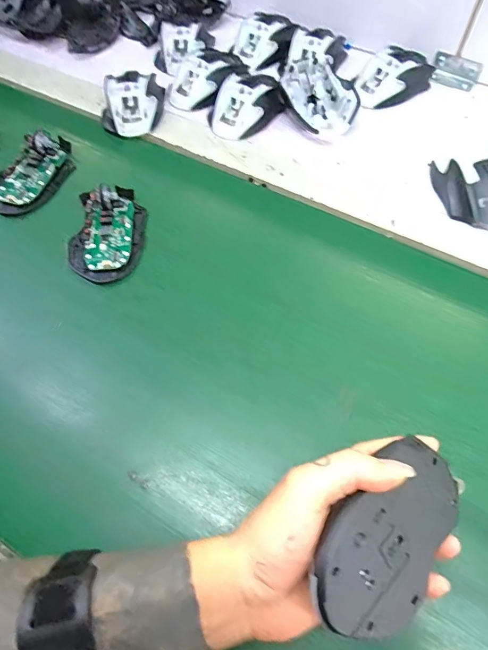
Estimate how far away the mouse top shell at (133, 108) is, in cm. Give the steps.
Edge pixels: (133, 70), (133, 138)
Physical size ~ 8.3 cm
Apparent size = 138 - 70 = 68 px
Focal length ~ 420 px
Depth = focal length * physical size / apparent size = 420 * 8.3 / 68 = 51.3 cm
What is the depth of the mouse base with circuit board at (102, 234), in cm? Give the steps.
Edge pixels: (104, 184), (104, 284)
Physical size ~ 10.0 cm
Apparent size = 284 - 184 = 100 px
Depth = focal length * physical size / apparent size = 420 * 10.0 / 100 = 42.0 cm
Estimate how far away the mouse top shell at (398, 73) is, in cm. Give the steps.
Edge pixels: (355, 78), (431, 78)
Physical size ~ 9.5 cm
Apparent size = 431 - 355 = 76 px
Depth = focal length * physical size / apparent size = 420 * 9.5 / 76 = 52.5 cm
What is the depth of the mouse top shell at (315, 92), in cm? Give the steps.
Edge pixels: (285, 67), (351, 124)
Physical size ~ 10.5 cm
Apparent size = sqrt((351 - 285)**2 + (124 - 67)**2) = 87 px
Depth = focal length * physical size / apparent size = 420 * 10.5 / 87 = 50.7 cm
